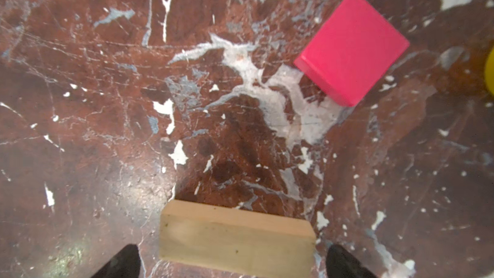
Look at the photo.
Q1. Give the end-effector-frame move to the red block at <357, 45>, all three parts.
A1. 5.2 cm right; 8.1 cm up; 2.6 cm forward

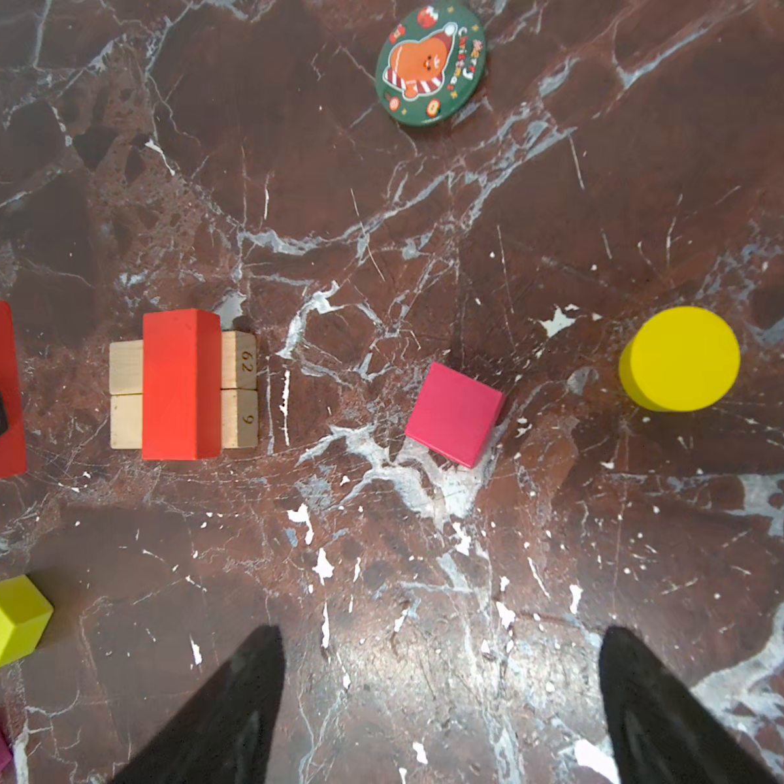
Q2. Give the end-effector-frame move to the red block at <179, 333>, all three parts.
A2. 10.7 cm left; 2.4 cm up; 12.1 cm forward

